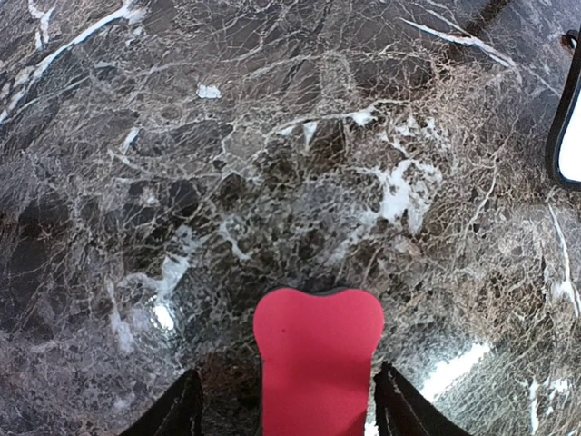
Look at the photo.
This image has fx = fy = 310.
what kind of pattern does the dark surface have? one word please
marbled
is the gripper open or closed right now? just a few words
open, fingers apart
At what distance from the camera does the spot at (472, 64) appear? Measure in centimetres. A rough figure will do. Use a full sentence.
From where the picture was taken, the spot at (472, 64) is about 13 centimeters away.
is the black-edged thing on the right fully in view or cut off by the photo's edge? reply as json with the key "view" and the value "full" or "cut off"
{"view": "cut off"}
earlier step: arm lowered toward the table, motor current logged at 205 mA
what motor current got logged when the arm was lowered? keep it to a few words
205 mA
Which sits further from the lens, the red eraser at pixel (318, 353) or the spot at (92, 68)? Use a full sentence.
Of the two, the spot at (92, 68) and the red eraser at pixel (318, 353), the farther is the spot at (92, 68).
